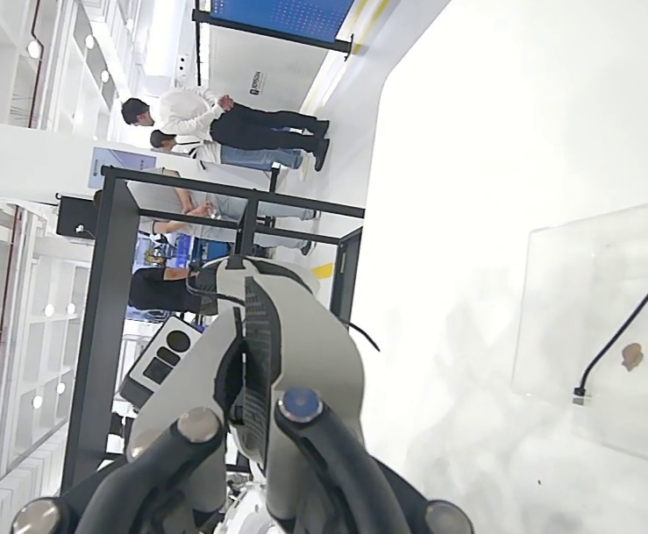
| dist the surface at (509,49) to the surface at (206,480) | 40.1 centimeters |
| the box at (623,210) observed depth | 24.4 centimeters |
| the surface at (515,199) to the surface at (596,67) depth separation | 5.8 centimeters |
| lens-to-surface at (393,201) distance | 54.0 centimeters |
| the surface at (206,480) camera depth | 7.7 centimeters |
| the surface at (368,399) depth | 52.8 centimeters |
